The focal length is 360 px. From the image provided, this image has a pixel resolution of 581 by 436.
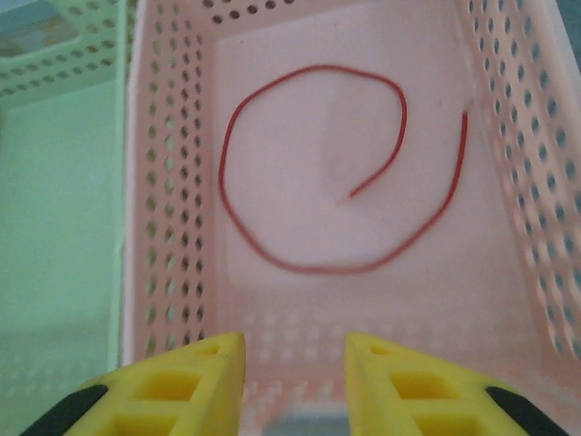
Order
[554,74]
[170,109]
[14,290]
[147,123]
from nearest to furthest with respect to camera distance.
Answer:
[554,74] < [147,123] < [170,109] < [14,290]

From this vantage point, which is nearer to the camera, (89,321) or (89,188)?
(89,321)

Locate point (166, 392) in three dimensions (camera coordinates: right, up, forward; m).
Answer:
(-0.026, -0.036, 0.072)

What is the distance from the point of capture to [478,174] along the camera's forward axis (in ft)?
0.723

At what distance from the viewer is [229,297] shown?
23.9 cm

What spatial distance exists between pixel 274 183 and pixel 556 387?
0.192 metres

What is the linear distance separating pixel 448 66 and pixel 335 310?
18.1 cm

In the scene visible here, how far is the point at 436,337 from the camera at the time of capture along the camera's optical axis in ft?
0.674

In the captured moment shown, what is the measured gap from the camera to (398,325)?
0.694 ft

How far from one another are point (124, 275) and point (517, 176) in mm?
212

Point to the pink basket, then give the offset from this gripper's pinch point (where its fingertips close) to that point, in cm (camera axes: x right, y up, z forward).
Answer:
(163, 182), offset (-7.7, 5.5, 11.5)

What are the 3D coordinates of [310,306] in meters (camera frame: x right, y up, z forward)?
(0.010, -0.058, 0.227)

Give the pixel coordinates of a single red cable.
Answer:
(327,270)

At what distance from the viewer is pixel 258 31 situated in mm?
286

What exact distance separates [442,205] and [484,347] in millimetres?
85

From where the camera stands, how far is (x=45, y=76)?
304 millimetres

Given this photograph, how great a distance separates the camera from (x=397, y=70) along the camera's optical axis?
251 millimetres

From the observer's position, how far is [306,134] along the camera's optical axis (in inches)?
10.07

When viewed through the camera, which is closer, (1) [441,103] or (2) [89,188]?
(1) [441,103]
